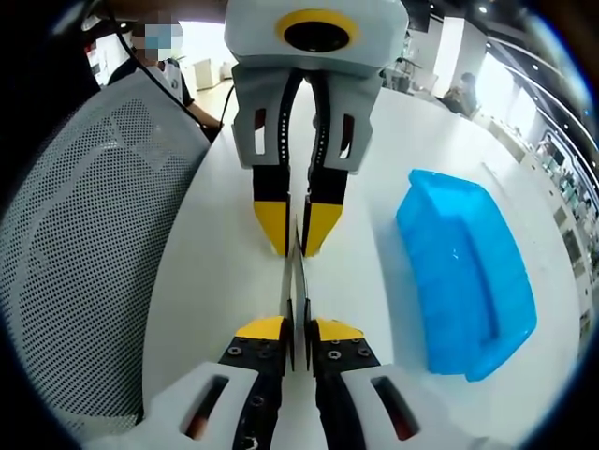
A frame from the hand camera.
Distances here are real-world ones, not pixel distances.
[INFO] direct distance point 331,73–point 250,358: 139 mm
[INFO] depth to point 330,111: 94 mm
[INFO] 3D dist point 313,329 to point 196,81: 4258 mm
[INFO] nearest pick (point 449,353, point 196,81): Point 449,353
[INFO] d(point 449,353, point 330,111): 166 mm
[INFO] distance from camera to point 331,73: 81 mm
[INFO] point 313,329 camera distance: 96 mm
